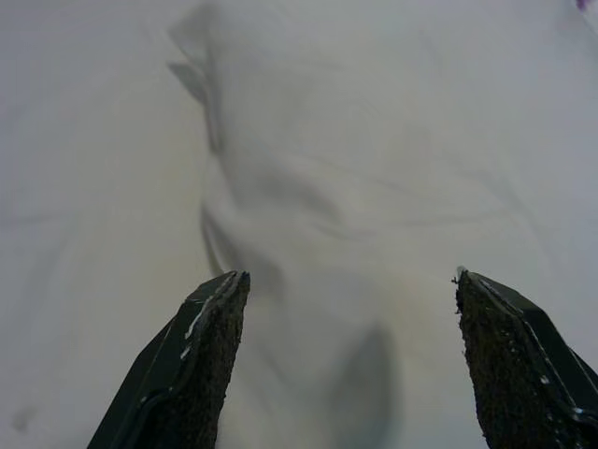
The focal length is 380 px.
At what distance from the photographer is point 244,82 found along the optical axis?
326 mm

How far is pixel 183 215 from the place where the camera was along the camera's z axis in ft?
1.095

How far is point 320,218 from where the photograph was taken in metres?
0.223

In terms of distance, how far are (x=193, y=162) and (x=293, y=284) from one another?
209 mm

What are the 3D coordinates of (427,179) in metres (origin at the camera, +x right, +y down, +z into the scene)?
(0.071, -0.026, 0.218)

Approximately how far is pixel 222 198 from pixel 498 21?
0.891 feet

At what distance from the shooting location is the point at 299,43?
11.53 inches

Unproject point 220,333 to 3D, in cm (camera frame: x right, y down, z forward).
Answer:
(-2.0, 2.6, 9.0)

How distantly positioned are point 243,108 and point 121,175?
134mm

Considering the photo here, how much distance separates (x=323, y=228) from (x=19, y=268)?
248 millimetres

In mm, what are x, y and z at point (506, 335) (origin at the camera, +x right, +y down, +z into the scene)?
(45, 24, 84)

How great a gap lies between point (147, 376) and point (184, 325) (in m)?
0.013

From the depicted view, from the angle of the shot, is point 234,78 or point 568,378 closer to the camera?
point 568,378

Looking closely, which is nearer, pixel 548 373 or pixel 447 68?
pixel 548 373

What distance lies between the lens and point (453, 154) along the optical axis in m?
0.226

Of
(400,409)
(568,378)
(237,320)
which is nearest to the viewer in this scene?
(568,378)

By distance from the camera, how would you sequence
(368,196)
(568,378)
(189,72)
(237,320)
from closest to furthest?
(568,378) → (237,320) → (368,196) → (189,72)

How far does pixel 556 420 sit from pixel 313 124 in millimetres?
218

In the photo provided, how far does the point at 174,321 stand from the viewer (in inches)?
3.24

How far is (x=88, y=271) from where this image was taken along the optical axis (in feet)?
0.978

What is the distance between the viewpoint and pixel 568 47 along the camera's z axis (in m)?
0.296

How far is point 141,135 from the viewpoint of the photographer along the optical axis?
387 mm

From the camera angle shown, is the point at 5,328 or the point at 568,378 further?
the point at 5,328
